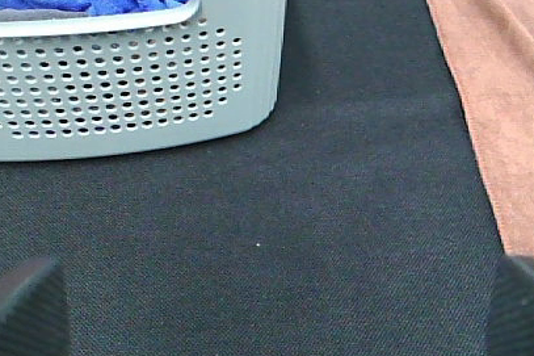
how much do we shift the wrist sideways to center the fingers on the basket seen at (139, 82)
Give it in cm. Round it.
8 cm to the left.
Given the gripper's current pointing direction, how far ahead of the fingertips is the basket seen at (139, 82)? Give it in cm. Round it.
Approx. 29 cm.
